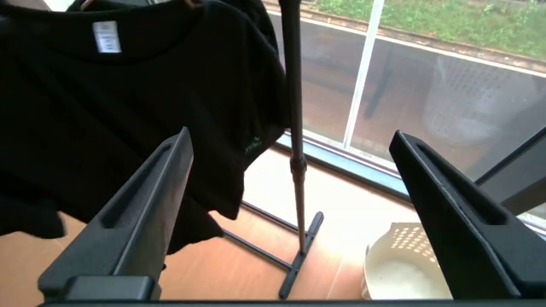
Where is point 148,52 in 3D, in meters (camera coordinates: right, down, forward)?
(-0.194, -0.160, 0.429)

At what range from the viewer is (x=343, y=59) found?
1040 millimetres

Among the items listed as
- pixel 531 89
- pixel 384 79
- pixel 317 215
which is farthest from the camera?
pixel 317 215

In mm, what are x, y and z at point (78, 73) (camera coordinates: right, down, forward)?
(-295, -122, 411)

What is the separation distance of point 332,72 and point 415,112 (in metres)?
0.357

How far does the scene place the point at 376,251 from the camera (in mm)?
998

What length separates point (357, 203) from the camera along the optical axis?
133.0 cm

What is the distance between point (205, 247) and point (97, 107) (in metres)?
0.970

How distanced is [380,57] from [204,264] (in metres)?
1.113

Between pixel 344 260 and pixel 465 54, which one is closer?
pixel 465 54

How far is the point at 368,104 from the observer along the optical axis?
1.141 m

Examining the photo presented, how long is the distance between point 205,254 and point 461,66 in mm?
1215

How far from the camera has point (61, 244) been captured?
1.309 meters

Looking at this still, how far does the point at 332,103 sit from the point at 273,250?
2.355 ft

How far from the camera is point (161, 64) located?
0.444 meters

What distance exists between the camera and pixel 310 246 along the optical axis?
1.228 metres

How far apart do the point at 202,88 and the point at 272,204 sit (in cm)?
93.4

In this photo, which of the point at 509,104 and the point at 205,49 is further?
the point at 509,104

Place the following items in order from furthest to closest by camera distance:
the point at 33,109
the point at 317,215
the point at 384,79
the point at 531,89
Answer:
the point at 317,215, the point at 384,79, the point at 531,89, the point at 33,109

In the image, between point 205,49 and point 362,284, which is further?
point 362,284

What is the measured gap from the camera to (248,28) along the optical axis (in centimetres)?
48.4

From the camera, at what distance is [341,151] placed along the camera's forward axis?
1441 millimetres

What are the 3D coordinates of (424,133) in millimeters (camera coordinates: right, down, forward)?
(613, -82, 1093)
